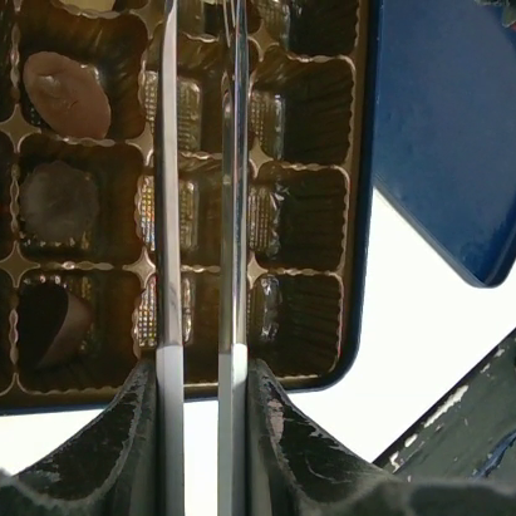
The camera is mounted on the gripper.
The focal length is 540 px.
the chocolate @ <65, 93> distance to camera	0.203 metres
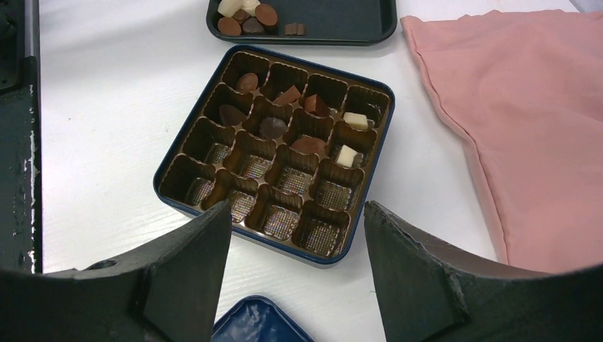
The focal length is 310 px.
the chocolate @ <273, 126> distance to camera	0.329 metres
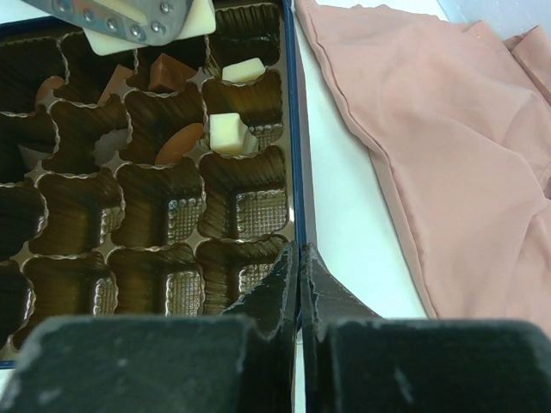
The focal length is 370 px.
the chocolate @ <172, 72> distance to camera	0.205 metres
